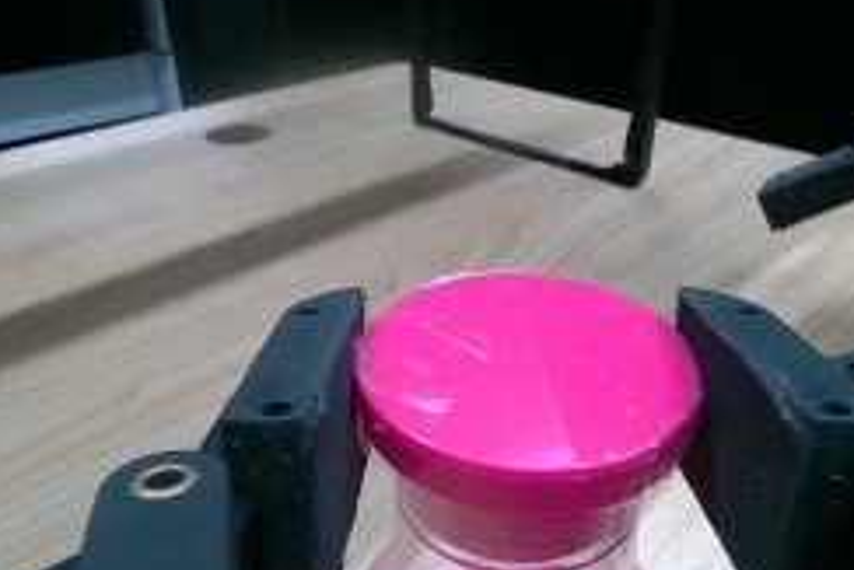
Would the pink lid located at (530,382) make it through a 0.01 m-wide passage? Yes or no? no
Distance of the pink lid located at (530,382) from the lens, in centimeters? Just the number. 7.8
